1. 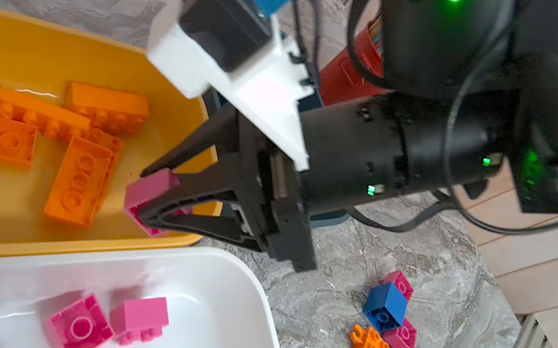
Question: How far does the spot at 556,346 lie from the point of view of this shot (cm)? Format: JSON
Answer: {"answer_cm": 75.2}

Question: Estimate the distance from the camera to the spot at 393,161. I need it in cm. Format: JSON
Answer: {"answer_cm": 20.7}

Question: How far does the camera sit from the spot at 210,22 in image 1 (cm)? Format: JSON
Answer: {"answer_cm": 14.6}

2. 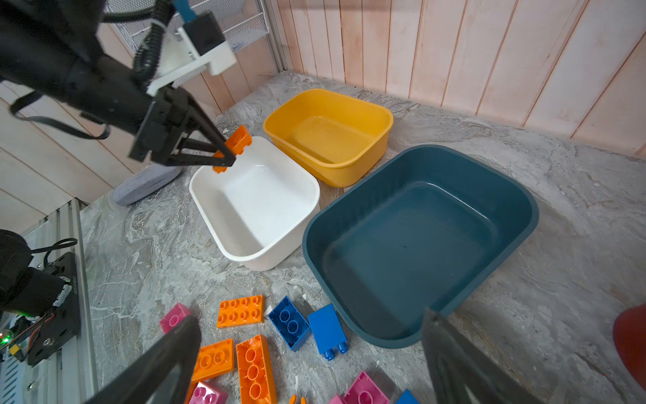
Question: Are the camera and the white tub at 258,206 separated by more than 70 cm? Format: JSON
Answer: {"answer": false}

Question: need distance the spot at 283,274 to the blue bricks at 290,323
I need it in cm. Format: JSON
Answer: {"answer_cm": 7.3}

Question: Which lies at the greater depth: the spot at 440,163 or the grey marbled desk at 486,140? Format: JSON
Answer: {"answer": "grey marbled desk at 486,140"}

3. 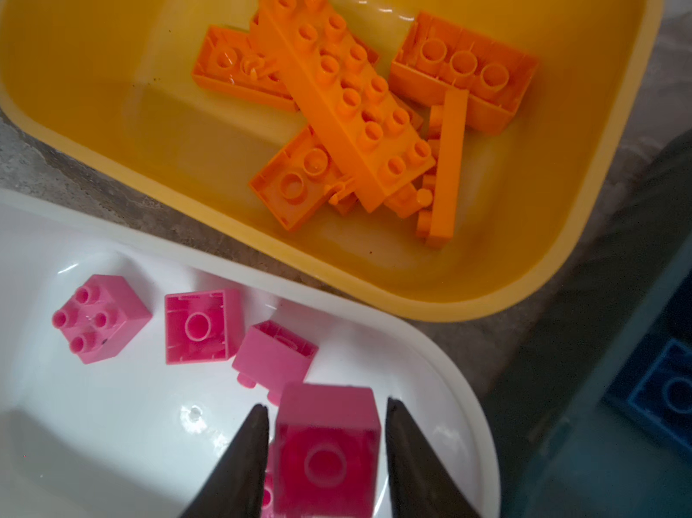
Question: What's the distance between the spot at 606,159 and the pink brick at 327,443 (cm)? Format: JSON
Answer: {"answer_cm": 11.7}

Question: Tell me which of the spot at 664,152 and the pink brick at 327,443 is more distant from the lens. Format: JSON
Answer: {"answer": "spot at 664,152"}

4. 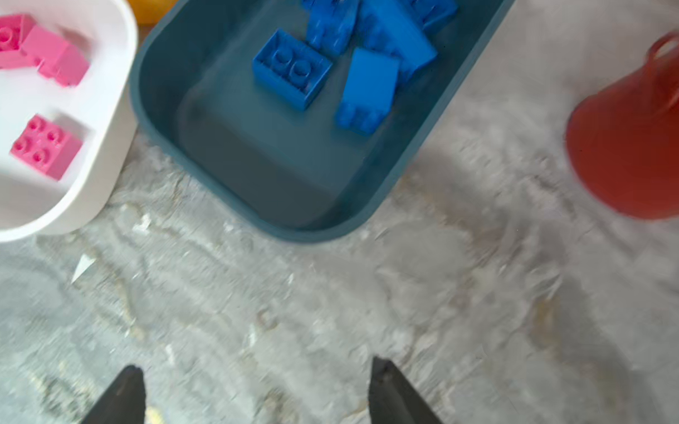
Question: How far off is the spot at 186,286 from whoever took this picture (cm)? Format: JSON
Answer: {"answer_cm": 24.1}

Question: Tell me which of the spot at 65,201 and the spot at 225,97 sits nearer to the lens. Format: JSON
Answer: {"answer": "spot at 65,201"}

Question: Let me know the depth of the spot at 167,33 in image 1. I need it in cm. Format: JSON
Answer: {"answer_cm": 14.8}

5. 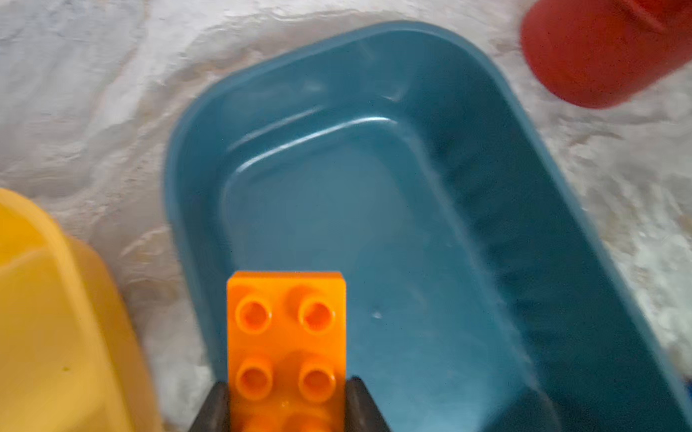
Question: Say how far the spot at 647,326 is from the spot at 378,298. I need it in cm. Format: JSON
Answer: {"answer_cm": 10.8}

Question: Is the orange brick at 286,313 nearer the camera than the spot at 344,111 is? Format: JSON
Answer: {"answer": true}

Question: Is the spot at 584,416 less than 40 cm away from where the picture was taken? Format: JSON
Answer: {"answer": true}

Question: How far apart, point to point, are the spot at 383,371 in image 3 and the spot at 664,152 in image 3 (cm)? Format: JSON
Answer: {"answer_cm": 17.2}

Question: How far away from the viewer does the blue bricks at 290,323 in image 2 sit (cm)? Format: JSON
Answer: {"answer_cm": 27.1}

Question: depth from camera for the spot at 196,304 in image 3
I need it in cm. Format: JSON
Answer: {"answer_cm": 14.1}

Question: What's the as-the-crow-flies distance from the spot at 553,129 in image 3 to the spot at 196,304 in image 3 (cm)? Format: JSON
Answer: {"answer_cm": 17.5}

